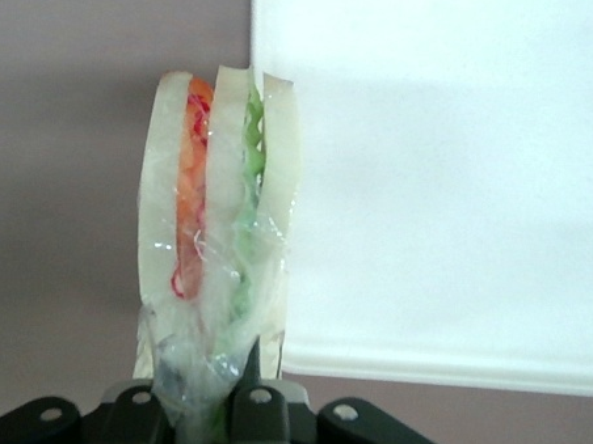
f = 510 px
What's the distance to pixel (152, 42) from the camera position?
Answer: 26.5cm.
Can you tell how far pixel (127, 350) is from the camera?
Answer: 33.9cm.
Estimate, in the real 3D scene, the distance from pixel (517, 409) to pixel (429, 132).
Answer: 19.4cm.
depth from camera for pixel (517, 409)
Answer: 34.6cm.
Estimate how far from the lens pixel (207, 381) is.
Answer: 11.9cm.
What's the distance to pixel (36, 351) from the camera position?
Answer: 34.2cm.
